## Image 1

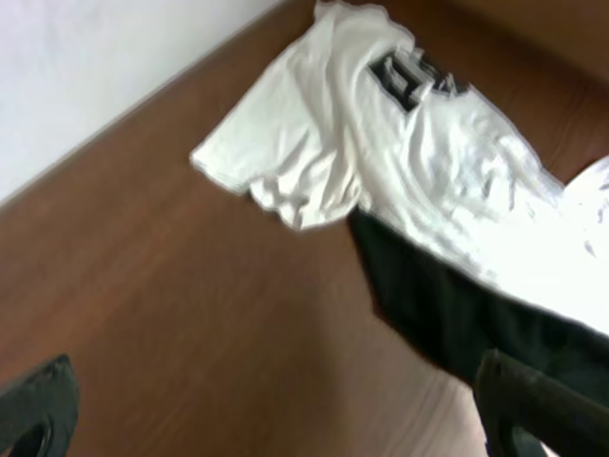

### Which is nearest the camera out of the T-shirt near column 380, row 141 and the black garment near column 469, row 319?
The black garment.

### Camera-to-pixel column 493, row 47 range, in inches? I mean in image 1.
24.3 in.

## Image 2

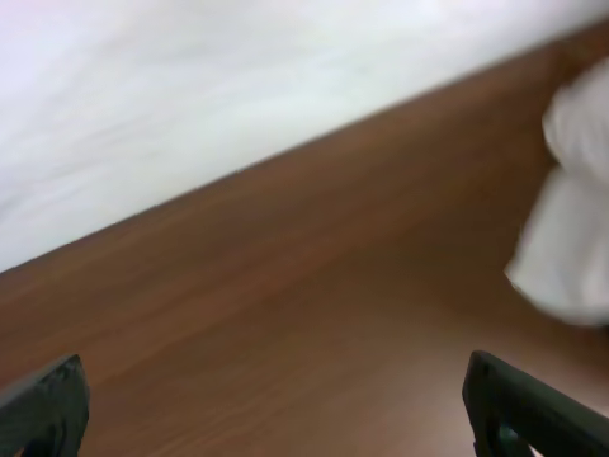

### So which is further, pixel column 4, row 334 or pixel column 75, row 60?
Pixel column 4, row 334.

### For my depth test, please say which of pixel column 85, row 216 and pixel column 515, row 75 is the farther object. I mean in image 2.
Pixel column 515, row 75.

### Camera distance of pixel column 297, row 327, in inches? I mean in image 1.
14.2 in.

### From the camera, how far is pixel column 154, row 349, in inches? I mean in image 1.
12.9 in.

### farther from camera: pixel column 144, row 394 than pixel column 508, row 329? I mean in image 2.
No.

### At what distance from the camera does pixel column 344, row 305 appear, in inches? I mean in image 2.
17.5 in.

